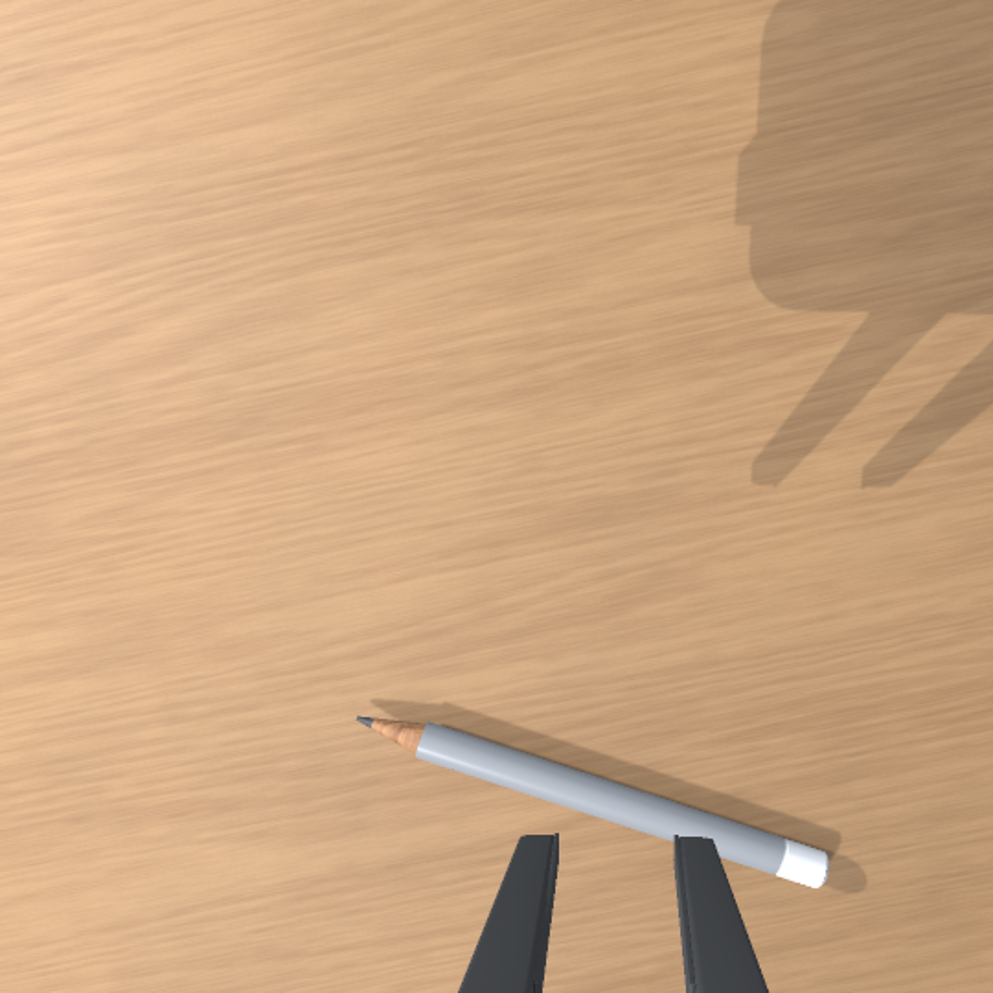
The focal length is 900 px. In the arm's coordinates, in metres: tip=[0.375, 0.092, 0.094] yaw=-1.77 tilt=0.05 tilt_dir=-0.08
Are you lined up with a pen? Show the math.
Pen: at (604, 798)
Going straight down, the gripper lands at: (620, 692)
Offset right in the image: about -0.003 m
Offset up in the image: about -0.023 m
Image right, in the arm's axes = (cos(yaw), sin(yaw)) = (cos(-1.77), sin(-1.77)) = (-0.198, -0.980)
Image up, in the arm's axes = (-sin(yaw), cos(yaw)) = (0.980, -0.198)
Move = offset right * image right + offset up * image up = -0.003 * (-0.198, -0.980) + (-0.023) * (0.980, -0.198) = (-0.022, 0.007) m
Goal = tip + move = (0.375, 0.092) + (-0.022, 0.007) = (0.353, 0.099) m
Length of the move = sqrt((-0.022)^2 + 0.007^2) = 0.023 m
Lined up (within 0.02 m)? 0.023 >= 0.02, so no
